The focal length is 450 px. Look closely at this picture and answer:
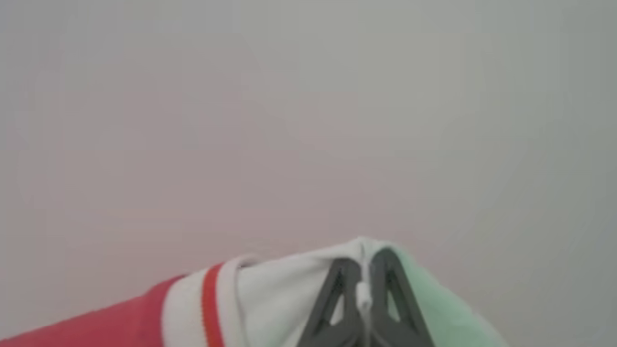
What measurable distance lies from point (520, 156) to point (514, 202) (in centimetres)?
2.6

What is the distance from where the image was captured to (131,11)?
250 mm

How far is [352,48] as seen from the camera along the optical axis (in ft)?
0.77

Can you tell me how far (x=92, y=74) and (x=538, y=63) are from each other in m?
0.24

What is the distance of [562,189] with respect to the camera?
0.23 meters

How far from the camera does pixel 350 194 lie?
0.25 meters

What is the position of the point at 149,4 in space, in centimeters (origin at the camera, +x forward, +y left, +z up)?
(24.8, 8.3, 8.9)

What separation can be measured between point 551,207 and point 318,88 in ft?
0.46

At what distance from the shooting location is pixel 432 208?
0.793 ft

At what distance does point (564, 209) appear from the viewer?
23.0 cm

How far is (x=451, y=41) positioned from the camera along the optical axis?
224 millimetres

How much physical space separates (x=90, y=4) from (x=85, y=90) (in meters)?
0.05

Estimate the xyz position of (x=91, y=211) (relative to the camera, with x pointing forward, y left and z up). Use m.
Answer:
(0.276, 0.126, -0.023)

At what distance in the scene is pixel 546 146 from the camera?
0.23 m

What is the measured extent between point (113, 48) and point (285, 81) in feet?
0.31

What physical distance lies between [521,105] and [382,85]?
2.85 inches

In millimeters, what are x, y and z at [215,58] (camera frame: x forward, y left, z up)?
(248, 49, 61)

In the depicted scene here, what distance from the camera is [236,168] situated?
0.26 metres
